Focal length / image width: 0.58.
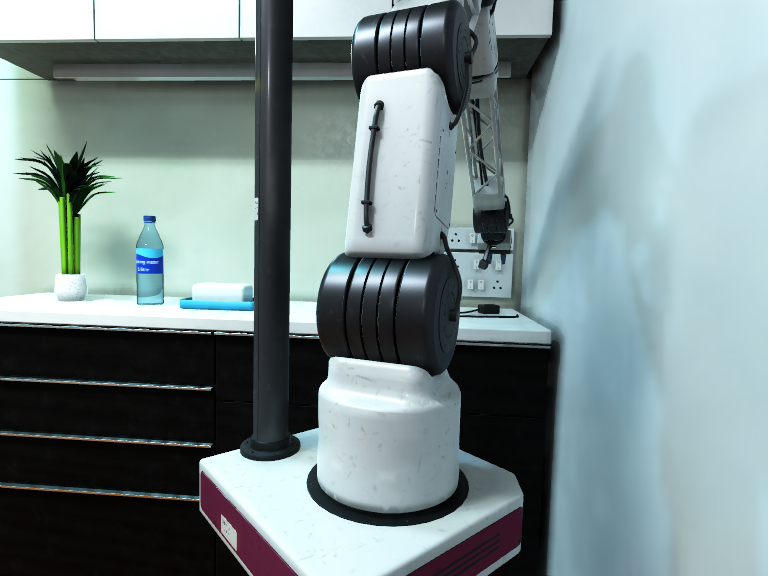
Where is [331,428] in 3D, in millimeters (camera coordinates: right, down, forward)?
(-63, 168, 539)

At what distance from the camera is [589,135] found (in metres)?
0.978

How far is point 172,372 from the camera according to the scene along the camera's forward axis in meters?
1.213

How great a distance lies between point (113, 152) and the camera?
1.658 metres

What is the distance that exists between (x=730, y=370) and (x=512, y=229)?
1.080 m

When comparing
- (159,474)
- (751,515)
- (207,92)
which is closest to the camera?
(751,515)

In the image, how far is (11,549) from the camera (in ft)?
4.226

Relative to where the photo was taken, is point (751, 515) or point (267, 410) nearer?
point (751, 515)

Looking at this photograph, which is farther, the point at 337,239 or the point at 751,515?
the point at 337,239

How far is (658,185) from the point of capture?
68.6 cm

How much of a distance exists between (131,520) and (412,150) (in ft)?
4.271

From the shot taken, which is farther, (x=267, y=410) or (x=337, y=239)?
(x=337, y=239)

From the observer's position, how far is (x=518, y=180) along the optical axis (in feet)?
5.094

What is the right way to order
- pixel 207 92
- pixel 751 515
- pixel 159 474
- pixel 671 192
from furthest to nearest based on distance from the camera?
pixel 207 92 > pixel 159 474 > pixel 671 192 > pixel 751 515

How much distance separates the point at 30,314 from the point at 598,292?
1419 mm

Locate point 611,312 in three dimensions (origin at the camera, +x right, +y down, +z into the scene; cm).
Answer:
(42.2, 4.5, 83.8)

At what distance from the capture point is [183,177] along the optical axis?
1.644 metres

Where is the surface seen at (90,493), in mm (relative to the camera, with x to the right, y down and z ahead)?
(-804, 563, 1239)

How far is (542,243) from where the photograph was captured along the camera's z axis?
1.325m

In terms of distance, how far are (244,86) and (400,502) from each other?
1540 mm

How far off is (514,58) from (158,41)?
1.047 m

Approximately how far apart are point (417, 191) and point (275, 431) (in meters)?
0.404

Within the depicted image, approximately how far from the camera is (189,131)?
1630mm
